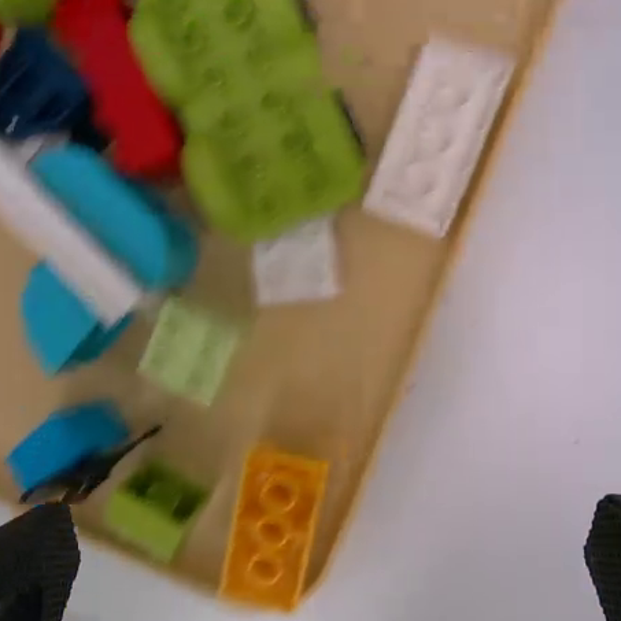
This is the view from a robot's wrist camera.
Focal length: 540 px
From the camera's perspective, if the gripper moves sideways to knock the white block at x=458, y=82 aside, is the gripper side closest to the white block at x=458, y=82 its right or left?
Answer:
right
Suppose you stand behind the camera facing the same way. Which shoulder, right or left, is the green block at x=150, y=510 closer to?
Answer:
left
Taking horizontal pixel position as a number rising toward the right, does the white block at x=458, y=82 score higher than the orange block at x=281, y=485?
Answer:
yes
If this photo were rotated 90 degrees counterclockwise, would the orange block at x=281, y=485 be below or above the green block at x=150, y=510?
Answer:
above
